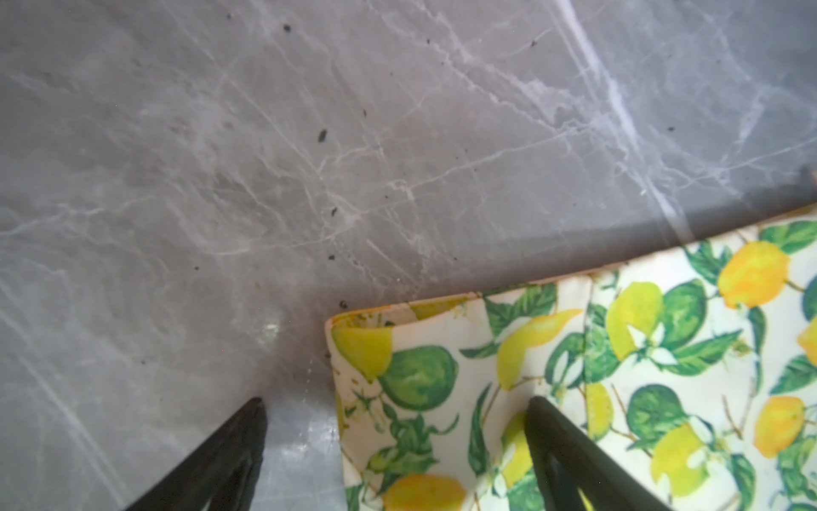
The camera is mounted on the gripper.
Operator: What vertical offset, in the gripper frame, lies between the lemon-print skirt seen at (668,346) and the gripper's approach axis?
Robot: Up: 1.8 cm.
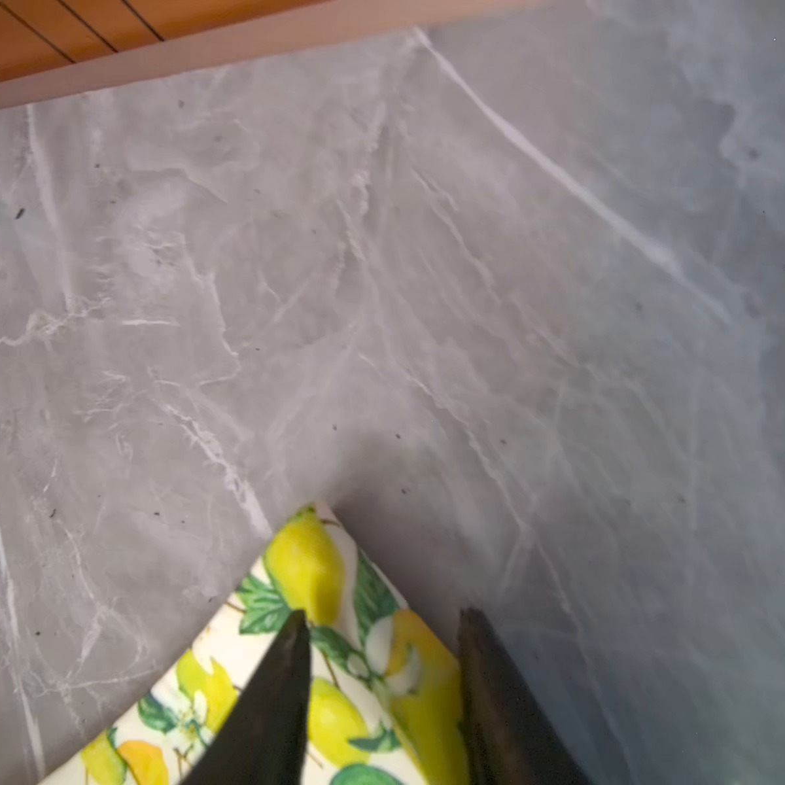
Operator: What vertical offset, in the gripper frame, lies between the cloth seen at (384,696) and the gripper's approach axis?
Robot: Down: 0.3 cm.
